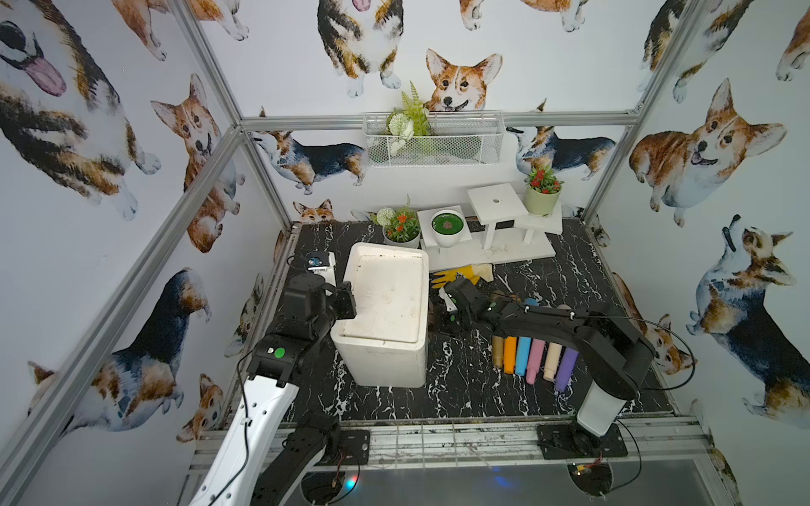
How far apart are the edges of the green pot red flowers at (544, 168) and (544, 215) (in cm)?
16.2
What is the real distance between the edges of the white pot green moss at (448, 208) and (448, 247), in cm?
11.9
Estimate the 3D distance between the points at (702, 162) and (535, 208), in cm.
41.3
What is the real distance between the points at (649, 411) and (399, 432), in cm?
63.8
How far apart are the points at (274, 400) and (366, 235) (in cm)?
80.5
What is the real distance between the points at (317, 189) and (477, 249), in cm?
62.0
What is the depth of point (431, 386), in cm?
84.7
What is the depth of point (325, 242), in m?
1.189
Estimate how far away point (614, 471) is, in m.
0.723
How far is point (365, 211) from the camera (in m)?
1.239
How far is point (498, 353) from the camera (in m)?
0.883
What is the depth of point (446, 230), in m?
0.901
